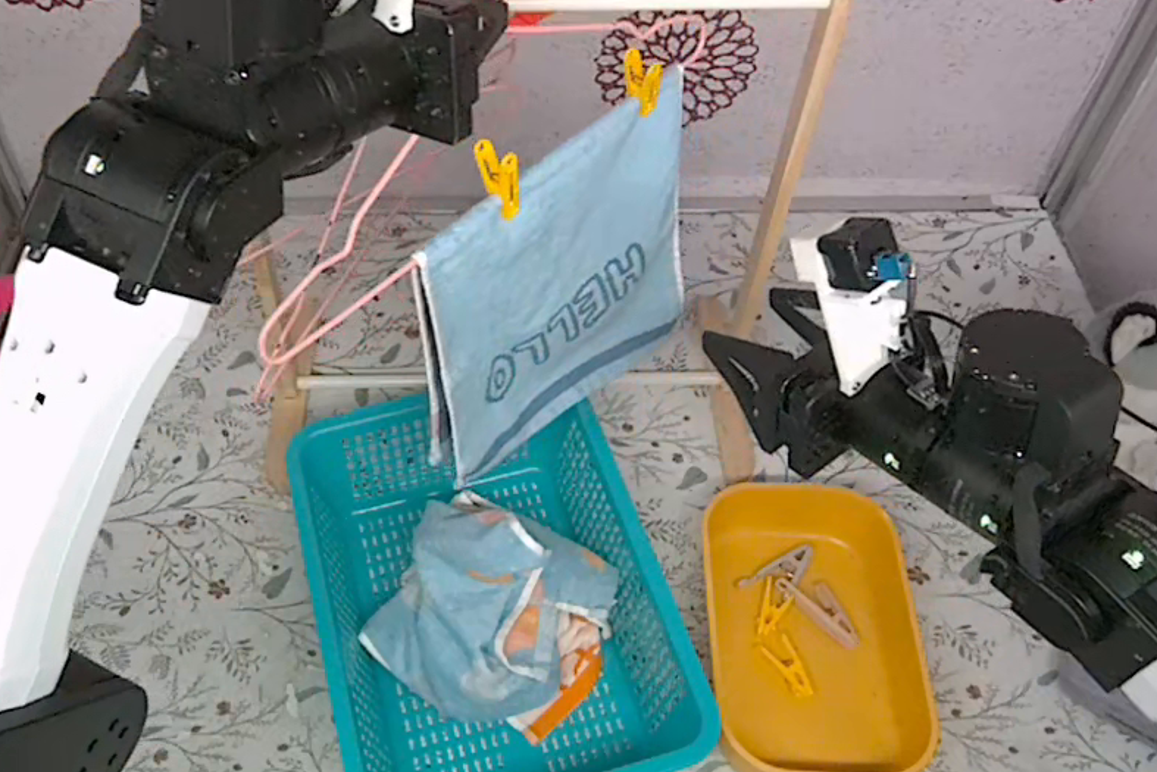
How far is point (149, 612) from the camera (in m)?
0.935
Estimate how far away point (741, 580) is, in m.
0.938
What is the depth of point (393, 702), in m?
0.883
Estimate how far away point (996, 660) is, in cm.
90.7
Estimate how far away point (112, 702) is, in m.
0.487
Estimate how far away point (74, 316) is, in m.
0.426
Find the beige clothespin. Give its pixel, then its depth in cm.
(818, 600), 92.0 cm
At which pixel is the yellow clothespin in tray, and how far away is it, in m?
(782, 656), 0.893 m
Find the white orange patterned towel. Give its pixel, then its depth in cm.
(581, 640), 89.1 cm
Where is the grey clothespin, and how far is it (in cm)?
(790, 563), 94.9 cm
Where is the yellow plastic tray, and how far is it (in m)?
(819, 638), 0.905 m
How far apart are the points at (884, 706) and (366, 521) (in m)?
0.459
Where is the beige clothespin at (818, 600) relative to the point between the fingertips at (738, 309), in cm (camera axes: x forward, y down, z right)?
23.7, 24.5, 12.0
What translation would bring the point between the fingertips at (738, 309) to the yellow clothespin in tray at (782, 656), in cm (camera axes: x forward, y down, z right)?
21.0, 28.3, 8.3
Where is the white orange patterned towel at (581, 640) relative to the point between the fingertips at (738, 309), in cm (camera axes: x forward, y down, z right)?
20.8, 26.9, -8.1
